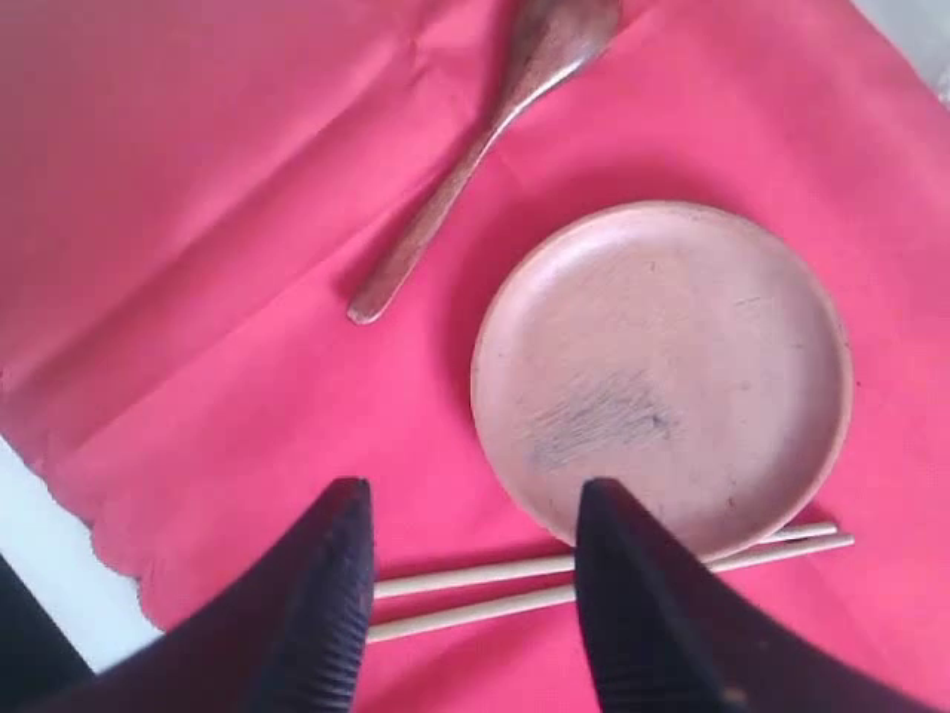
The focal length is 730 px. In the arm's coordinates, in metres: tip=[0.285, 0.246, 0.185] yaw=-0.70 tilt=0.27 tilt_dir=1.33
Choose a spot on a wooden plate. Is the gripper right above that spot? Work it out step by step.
Wooden plate: pixel (661, 352)
Where the gripper would land: (523, 360)
Offset right in the picture ≈ 0.056 m
Offset up in the picture ≈ 0.004 m
Picture right, in the arm's axes = (cos(yaw), sin(yaw)) = (cos(-0.70), sin(-0.70)) = (0.765, -0.644)
Picture up, in the arm's axes = (-sin(yaw), cos(yaw)) = (0.644, 0.765)
Move = offset right * picture right + offset up * picture up = 0.056 * (0.765, -0.644) + 0.004 * (0.644, 0.765) = (0.045, -0.033) m
Goal = tip + move = (0.285, 0.246) + (0.045, -0.033) = (0.330, 0.213) m
Distance to move = sqrt(0.045^2 + (-0.033)^2) = 0.056 m
Lined up (within 0.02 m)? 0.056 >= 0.02, so no
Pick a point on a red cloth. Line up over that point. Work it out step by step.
Red cloth: pixel (215, 159)
Where the gripper would land: (523, 360)
Offset right in the picture ≈ -0.136 m
Offset up in the picture ≈ 0.081 m
Picture right, in the arm's axes = (cos(yaw), sin(yaw)) = (cos(-0.70), sin(-0.70)) = (0.765, -0.644)
Picture up, in the arm's axes = (-sin(yaw), cos(yaw)) = (0.644, 0.765)
Move = offset right * picture right + offset up * picture up = -0.136 * (0.765, -0.644) + 0.081 * (0.644, 0.765) = (-0.052, 0.150) m
Goal = tip + move = (0.285, 0.246) + (-0.052, 0.150) = (0.233, 0.396) m
Distance to move = sqrt((-0.052)^2 + 0.150^2) = 0.159 m
Already lined up (within 0.02 m)? 0.159 >= 0.02, so no
